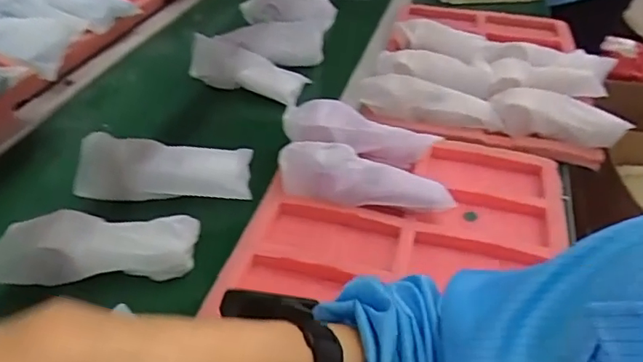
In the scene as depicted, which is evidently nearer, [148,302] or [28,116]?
[148,302]

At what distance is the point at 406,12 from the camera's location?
1.099m

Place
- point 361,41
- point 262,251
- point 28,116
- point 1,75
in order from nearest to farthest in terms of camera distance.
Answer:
point 262,251, point 1,75, point 28,116, point 361,41

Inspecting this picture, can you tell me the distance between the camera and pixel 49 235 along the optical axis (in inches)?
20.76

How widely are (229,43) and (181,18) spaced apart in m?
0.257

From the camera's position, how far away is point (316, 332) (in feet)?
1.092

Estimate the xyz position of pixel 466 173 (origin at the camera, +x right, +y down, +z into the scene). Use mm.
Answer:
(183, -10, 668)

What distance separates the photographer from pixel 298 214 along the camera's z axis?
1.980 ft

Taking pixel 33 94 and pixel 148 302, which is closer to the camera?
pixel 148 302

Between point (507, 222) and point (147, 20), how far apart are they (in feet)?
2.485

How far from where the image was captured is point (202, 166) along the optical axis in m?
0.646

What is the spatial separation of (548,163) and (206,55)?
20.65 inches

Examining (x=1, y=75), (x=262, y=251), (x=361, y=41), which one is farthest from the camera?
(x=361, y=41)

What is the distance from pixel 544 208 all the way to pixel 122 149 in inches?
19.57

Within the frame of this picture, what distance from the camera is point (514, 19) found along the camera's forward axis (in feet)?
3.425

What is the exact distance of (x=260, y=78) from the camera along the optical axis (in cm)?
82.8

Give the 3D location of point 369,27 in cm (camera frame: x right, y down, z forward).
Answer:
(12.9, -40.9, 141.2)

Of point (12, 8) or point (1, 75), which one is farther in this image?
point (12, 8)

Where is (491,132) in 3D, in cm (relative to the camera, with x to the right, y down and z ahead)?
(23.6, -6.7, 73.6)

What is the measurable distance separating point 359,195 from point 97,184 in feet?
1.015

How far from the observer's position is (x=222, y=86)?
2.803ft

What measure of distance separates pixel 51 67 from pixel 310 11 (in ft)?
1.600

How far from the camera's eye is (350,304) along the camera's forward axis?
364mm
